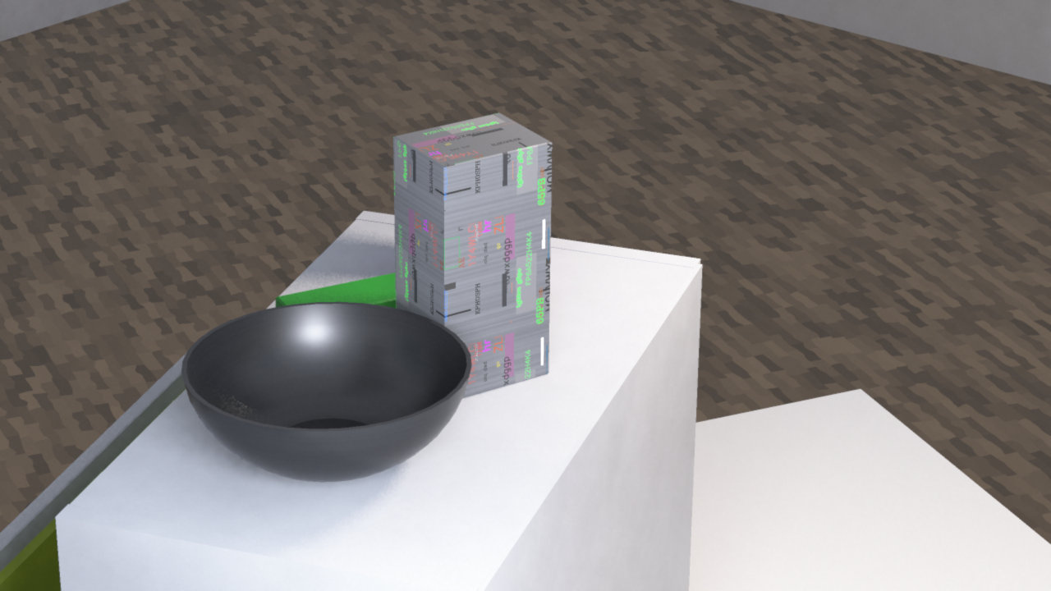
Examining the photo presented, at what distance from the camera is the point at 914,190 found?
4.836 metres

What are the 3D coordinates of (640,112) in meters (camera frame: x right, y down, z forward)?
(0.231, -0.366, 5.190)

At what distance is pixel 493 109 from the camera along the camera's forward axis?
17.060ft

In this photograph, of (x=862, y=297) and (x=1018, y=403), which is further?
(x=862, y=297)

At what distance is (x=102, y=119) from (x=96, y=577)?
144.59 inches

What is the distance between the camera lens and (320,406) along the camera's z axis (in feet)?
5.418

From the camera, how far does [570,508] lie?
1.618 m

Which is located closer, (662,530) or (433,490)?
(433,490)

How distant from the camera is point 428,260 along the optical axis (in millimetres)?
1645

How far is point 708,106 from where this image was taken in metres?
5.227

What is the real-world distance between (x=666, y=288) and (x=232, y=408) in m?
0.362

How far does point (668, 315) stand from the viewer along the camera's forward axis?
1795 millimetres

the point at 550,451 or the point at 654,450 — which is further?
the point at 654,450

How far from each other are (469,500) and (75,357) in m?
2.706

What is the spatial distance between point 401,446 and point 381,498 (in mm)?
42

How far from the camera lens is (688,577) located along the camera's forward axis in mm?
1979

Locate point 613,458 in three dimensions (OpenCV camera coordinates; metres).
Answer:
(0.058, 0.107, 1.705)
